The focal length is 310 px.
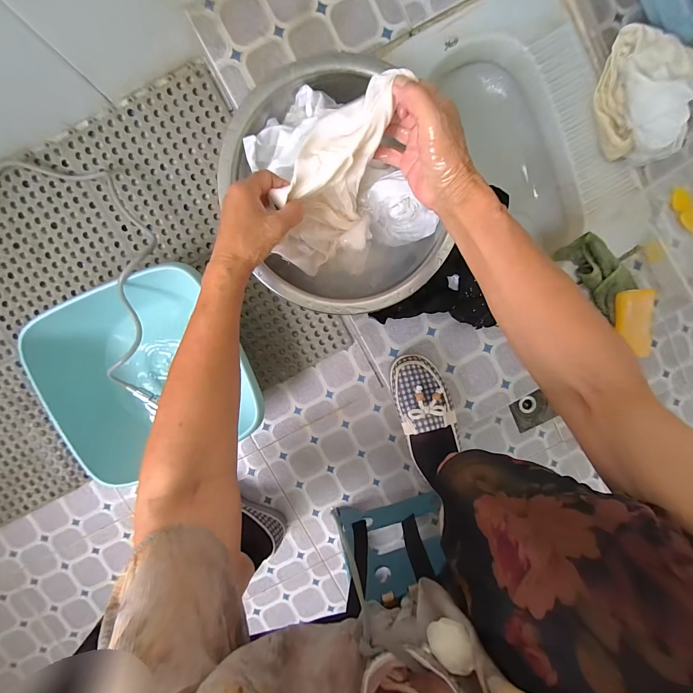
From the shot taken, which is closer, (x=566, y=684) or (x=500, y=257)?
(x=566, y=684)

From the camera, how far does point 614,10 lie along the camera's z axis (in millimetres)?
509

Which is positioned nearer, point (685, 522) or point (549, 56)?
point (685, 522)

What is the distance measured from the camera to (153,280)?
0.507 m

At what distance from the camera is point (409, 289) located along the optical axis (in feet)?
1.431

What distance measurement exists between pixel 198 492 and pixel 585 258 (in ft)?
2.188

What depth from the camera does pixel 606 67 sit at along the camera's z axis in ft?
1.663

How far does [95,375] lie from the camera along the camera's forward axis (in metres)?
0.580

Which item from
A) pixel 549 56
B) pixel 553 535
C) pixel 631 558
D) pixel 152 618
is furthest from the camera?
pixel 549 56

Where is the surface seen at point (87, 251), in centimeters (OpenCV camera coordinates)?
(-48.9, -18.0, 57.7)

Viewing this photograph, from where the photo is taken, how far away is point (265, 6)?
46.4 cm

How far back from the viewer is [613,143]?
520 millimetres

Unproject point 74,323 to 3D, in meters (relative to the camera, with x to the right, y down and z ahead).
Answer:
(-0.468, -0.040, 0.528)

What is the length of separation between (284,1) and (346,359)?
1.933 ft

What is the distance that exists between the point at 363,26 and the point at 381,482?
833 mm

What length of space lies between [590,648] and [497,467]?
4.40 inches

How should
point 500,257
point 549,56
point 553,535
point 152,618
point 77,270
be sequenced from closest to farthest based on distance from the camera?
point 553,535
point 152,618
point 500,257
point 549,56
point 77,270

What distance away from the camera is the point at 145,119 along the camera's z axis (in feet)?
1.800

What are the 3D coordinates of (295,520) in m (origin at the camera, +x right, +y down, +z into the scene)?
(-0.115, 0.384, 0.697)

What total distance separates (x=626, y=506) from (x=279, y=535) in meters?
0.633

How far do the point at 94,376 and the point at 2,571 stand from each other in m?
0.526

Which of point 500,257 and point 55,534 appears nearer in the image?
point 500,257

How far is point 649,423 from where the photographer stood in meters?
0.217
